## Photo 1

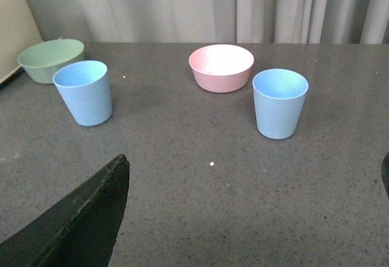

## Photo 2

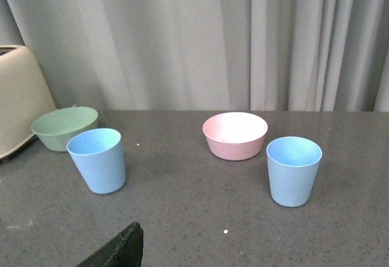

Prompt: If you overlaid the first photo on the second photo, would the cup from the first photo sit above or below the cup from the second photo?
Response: above

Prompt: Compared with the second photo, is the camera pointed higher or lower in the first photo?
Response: lower

